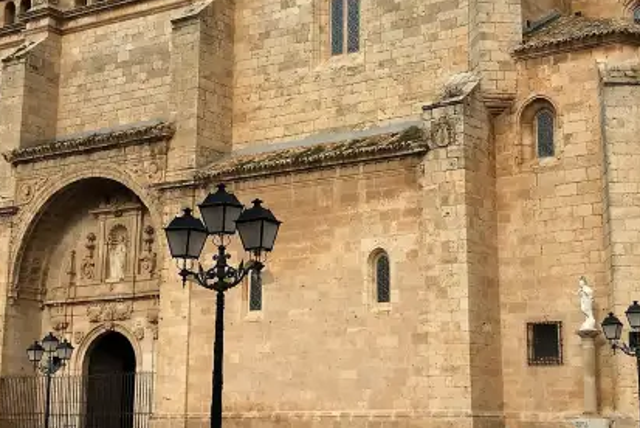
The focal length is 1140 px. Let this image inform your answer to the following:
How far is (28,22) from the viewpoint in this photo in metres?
33.9

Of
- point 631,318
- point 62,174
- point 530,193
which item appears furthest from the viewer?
point 62,174

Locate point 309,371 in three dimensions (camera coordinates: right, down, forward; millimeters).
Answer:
(-243, 3535, 25832)

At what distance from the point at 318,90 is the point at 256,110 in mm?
1975

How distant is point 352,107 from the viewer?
27.5m

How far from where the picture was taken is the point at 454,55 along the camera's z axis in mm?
26145

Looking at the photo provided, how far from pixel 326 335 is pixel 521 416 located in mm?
4642

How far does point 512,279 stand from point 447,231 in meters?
2.00

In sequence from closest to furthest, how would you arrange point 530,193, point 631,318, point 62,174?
point 631,318 → point 530,193 → point 62,174

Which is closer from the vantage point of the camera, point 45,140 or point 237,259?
point 237,259

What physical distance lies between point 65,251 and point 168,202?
211 inches

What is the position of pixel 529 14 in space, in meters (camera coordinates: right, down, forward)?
(5.04, -4.80, 27.16)

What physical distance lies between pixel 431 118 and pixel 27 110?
44.2 feet

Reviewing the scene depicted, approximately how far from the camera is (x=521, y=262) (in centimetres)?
2488

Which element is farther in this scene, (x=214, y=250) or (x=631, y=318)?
(x=214, y=250)

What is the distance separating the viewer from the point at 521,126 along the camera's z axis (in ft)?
83.6

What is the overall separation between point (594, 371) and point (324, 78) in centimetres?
982

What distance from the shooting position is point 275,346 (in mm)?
26486

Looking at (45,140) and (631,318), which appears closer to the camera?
(631,318)

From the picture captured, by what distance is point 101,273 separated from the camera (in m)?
31.7

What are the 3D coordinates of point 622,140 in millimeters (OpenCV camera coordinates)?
(6375, -1555, 23898)

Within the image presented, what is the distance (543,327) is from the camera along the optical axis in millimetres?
24417

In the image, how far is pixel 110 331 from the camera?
103 ft
